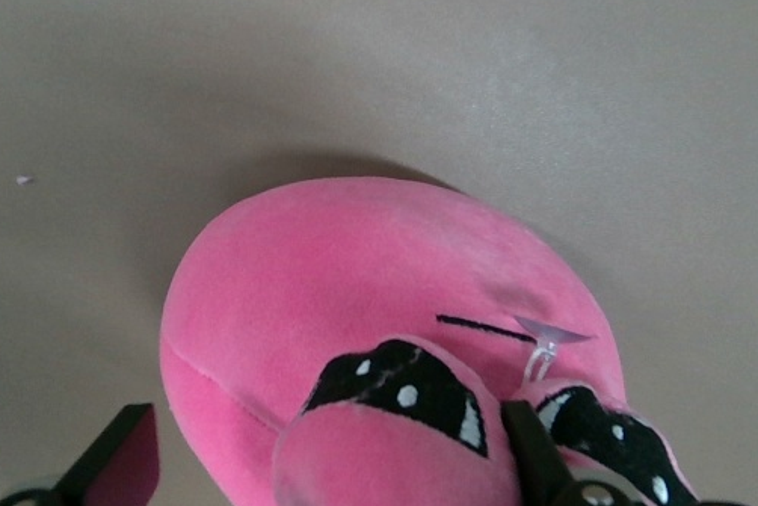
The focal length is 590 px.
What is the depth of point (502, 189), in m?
0.281
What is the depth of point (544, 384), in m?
0.194
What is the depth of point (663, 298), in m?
0.292
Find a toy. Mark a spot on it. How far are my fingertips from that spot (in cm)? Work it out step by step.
Where the fingertips would meet: pixel (329, 413), depth ≈ 16.4 cm
Toy: pixel (355, 322), depth ≈ 20.6 cm
Forward = object depth - fingertip depth = 20.6 - 16.4 = 4.2 cm
Right of the fingertips ≈ 0.7 cm
Down from the fingertips ≈ -1.7 cm
Straight-line distance = √(forward² + right² + down²) = √(4.2² + 0.7² + (-1.7)²) = 4.6 cm
